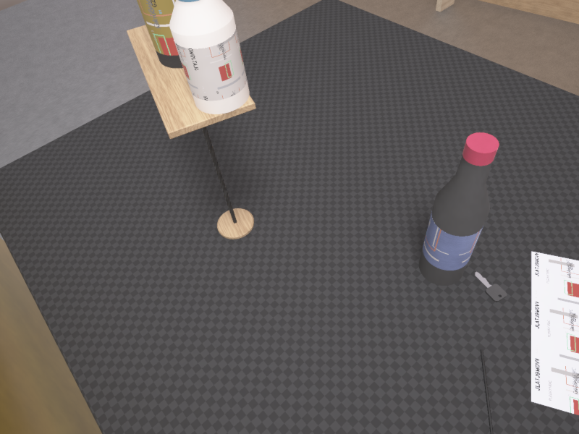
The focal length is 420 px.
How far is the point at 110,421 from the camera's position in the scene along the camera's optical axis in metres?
0.51

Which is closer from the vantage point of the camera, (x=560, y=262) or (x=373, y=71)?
(x=560, y=262)

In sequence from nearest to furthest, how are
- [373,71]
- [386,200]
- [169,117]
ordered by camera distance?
1. [169,117]
2. [386,200]
3. [373,71]

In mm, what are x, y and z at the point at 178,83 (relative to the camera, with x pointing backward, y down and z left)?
(-429, -135, 113)

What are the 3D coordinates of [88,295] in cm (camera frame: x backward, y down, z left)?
(-62.5, 11.6, 29.7)

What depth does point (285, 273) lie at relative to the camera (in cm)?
61.4

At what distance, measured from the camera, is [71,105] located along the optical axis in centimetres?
255.6

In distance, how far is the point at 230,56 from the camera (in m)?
0.35

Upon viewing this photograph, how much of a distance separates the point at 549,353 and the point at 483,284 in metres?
0.11

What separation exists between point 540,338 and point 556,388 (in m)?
0.06

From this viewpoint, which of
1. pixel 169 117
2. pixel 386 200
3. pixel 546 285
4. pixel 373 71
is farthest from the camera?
pixel 373 71

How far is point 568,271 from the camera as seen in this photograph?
57.0 centimetres

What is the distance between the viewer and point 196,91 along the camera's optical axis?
37.8cm

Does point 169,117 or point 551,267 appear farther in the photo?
point 551,267

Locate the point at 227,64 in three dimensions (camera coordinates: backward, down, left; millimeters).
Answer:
(-357, -129, 52)

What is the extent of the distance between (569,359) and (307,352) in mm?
310

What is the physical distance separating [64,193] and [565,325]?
2.647 ft

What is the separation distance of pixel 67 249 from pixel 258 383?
390 millimetres

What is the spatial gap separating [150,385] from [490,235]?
51.1 centimetres

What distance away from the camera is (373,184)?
70.3cm

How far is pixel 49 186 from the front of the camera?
0.78m

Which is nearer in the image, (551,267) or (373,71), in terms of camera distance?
(551,267)

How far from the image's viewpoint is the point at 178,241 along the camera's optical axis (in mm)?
671
